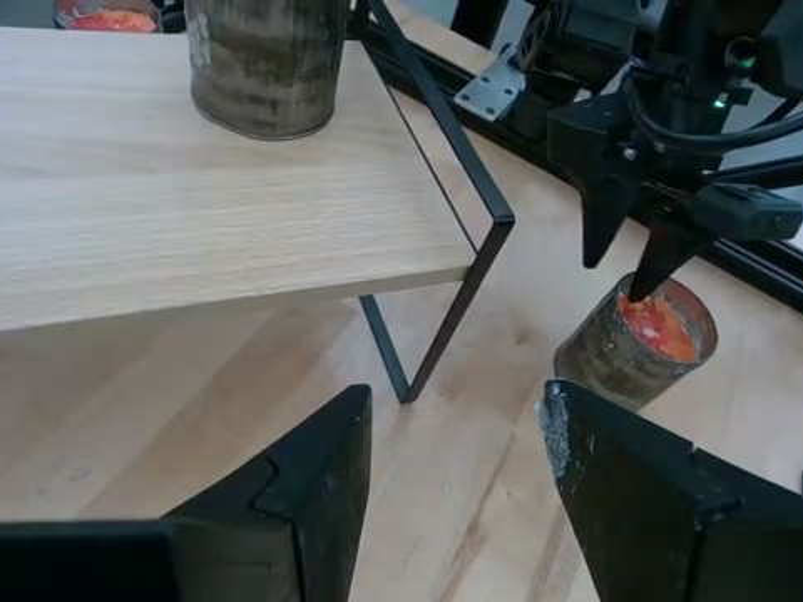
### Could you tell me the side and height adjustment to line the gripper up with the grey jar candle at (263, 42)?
Left by 2.9 inches and up by 3.3 inches

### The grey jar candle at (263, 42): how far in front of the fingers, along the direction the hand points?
6.7 inches

